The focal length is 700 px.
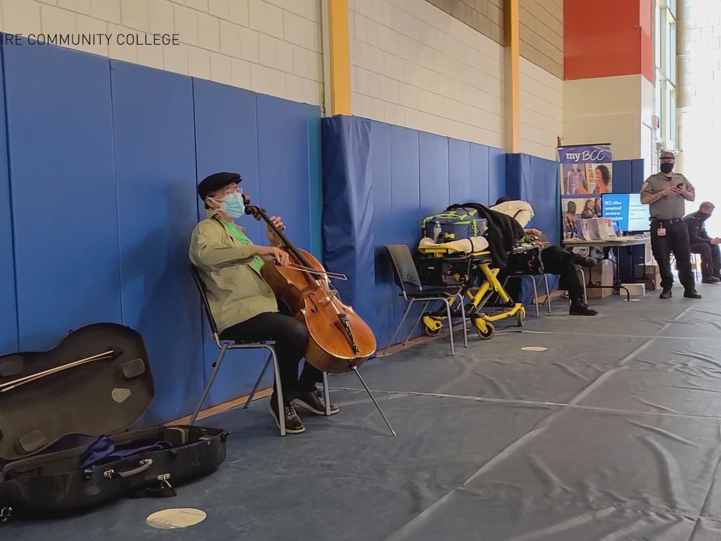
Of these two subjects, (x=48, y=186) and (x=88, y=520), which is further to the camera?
(x=48, y=186)

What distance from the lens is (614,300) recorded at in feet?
27.4

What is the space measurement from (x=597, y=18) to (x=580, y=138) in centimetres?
170

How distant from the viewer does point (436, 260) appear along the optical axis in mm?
5755

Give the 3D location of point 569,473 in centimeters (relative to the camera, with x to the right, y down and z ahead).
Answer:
(80, 78, 268)

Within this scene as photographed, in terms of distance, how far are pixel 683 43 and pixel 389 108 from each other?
9.29 m

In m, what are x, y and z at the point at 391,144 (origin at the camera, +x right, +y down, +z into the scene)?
(0.24, -1.00, 5.57)

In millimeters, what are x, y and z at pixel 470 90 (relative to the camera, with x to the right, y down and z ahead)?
(1136, -1851, 7214)

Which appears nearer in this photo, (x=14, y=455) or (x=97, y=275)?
(x=14, y=455)

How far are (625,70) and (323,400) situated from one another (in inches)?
319

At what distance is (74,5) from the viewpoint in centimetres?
317

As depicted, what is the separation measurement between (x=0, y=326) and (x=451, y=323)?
343 cm

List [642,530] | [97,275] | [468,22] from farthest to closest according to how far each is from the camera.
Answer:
[468,22] → [97,275] → [642,530]

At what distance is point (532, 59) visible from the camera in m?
8.90

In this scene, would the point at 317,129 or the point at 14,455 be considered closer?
the point at 14,455

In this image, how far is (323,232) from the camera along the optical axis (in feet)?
15.9

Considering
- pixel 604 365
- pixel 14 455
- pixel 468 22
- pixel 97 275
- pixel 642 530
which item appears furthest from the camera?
pixel 468 22

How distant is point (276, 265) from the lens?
331 centimetres

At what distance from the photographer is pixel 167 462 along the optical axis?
2.66m

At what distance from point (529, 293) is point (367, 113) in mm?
3485

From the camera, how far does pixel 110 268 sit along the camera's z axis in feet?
10.7

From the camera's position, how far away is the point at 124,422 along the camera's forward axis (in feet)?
9.88

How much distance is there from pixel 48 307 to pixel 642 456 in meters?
2.53
